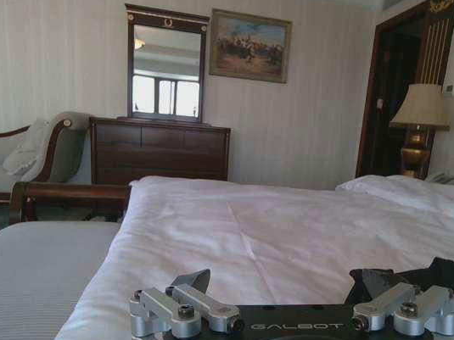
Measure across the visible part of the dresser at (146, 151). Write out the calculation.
Physical size ≈ 110.7 cm
Edges: (92, 151), (227, 151)
Size in pixels = 227 - 92 = 135 px
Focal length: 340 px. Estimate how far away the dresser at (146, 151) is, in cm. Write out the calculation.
Distance = focal length * physical size / size in pixels = 340 * 110.7 / 135 = 278.8 cm
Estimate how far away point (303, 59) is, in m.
3.442
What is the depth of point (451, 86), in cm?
249.3
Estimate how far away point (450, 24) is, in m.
2.512
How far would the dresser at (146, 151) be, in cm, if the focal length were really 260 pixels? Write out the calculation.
Distance = focal length * physical size / size in pixels = 260 * 110.7 / 135 = 213.2 cm
